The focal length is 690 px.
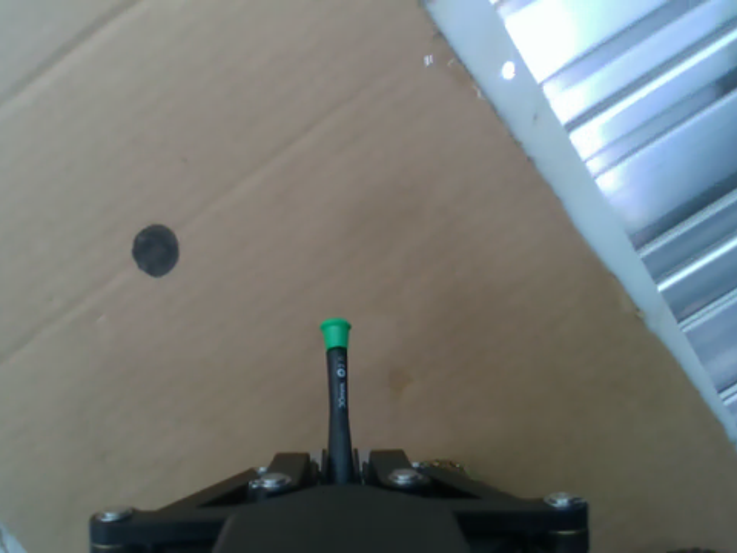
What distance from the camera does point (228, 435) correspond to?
0.31 metres

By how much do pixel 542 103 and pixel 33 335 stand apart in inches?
9.76

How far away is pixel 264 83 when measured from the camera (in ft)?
0.97

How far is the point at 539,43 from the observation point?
1.008 ft

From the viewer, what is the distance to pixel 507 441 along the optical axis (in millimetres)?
316

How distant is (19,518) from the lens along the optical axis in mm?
316

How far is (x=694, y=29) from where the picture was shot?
0.31 metres

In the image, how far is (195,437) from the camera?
31.2cm

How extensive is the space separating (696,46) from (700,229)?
81mm

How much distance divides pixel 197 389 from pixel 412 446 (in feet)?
0.33

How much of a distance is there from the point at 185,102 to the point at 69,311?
0.345ft

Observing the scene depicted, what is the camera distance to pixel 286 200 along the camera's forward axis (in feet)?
0.99

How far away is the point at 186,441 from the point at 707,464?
23.6 centimetres

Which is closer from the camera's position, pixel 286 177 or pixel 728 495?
pixel 286 177

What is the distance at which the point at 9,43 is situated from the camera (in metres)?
0.29

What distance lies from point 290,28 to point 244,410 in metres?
0.17

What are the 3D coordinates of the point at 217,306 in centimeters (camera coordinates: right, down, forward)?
(-6.7, 1.3, 30.6)

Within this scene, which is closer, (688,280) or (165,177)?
(165,177)

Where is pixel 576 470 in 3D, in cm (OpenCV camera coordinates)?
(9.4, 8.8, 31.8)

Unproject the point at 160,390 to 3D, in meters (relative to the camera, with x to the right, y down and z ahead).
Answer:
(-0.093, 0.051, 0.310)
